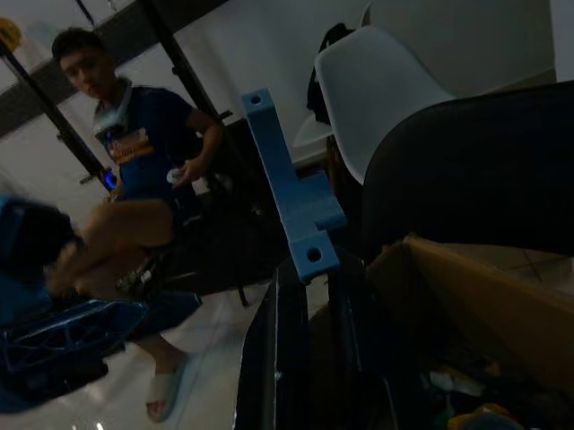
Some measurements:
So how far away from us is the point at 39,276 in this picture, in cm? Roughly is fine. approx. 24 cm
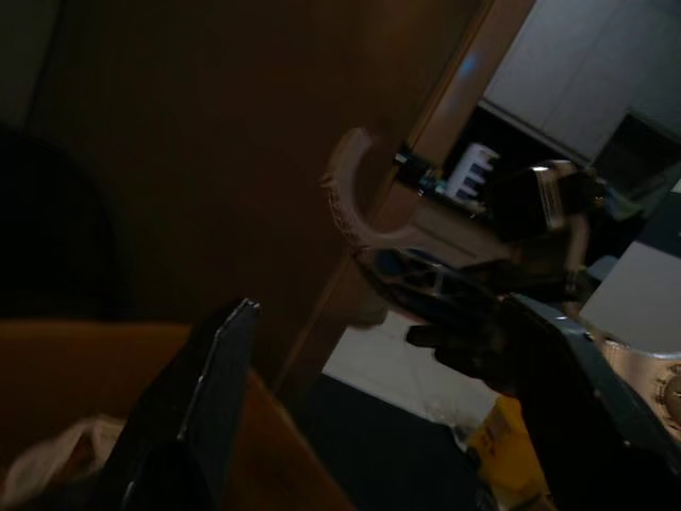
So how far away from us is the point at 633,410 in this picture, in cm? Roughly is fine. approx. 7 cm
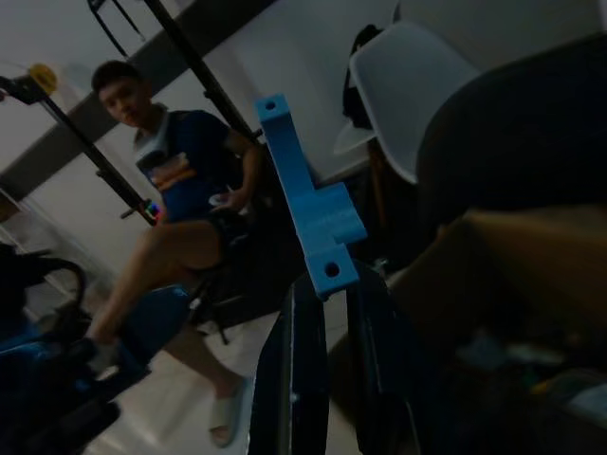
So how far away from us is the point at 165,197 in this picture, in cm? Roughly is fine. approx. 148 cm
